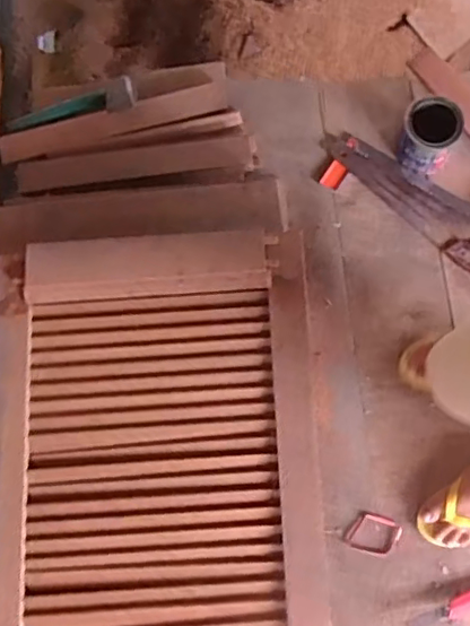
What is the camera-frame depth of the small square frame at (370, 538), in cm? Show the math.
Edges: (349, 525), (397, 543)
Physical size across the line of sight ≈ 9.1 cm
Apparent size = √((397 − 349)² + (543 − 525)²) = 51 px
Focal length ≈ 640 px
Depth = focal length × physical size / apparent size = 640 × 9.1 / 51 = 114.2 cm
